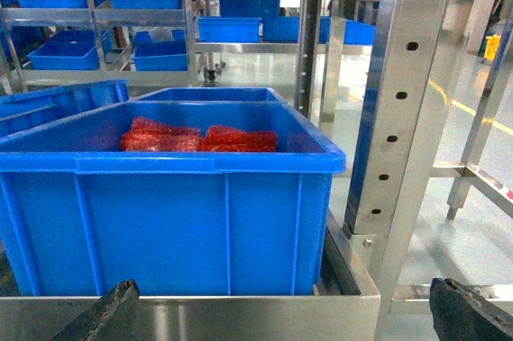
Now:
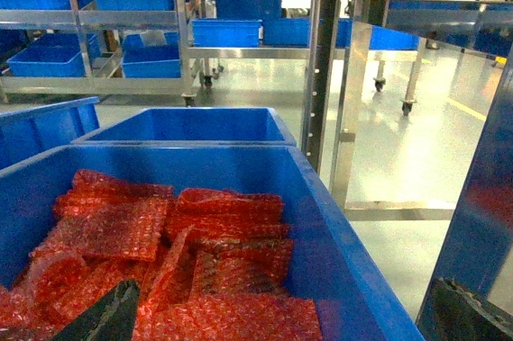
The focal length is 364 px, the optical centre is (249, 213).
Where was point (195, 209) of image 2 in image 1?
[217, 140]
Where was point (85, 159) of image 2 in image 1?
[138, 111]
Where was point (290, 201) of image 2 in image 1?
[281, 133]
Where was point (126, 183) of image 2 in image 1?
[168, 126]
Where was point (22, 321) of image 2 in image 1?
hidden
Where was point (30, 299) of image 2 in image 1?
hidden
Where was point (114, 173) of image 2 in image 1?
[159, 120]
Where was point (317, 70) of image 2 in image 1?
[305, 54]
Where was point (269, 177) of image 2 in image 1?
[267, 125]
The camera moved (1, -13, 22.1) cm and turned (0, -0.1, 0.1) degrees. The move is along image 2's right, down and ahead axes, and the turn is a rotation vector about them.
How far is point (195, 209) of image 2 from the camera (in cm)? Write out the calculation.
Match in image 1: (217, 140)
Lens distortion: small
Without the rotation = (217, 140) rotated by (0, 0.1, -0.1) degrees = (218, 140)
Shift in y = 140 - 209 = -69 px
Pixels from centre = 140 - 213 = -73 px
Depth = (focal length · move down - pixels from centre · move ahead) / shift = (364 · (-13) - (-73) · 22.1) / (-69) = (-4732 - (-1613.3)) / (-69) = -3118.7 / (-69) = 45.2 cm
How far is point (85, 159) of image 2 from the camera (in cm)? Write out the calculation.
Match in image 1: (138, 111)
Lens distortion: small
Without the rotation = (138, 111) rotated by (0, 0.1, -0.1) degrees = (139, 111)
Shift in x = 139 - 85 = 54 px
Pixels from centre = 139 - 249 = -110 px
Depth = (focal length · move right - pixels from centre · move ahead) / shift = (364 · 1 - (-110) · 22.1) / 54 = (364 - (-2431)) / 54 = 2795 / 54 = 51.8 cm
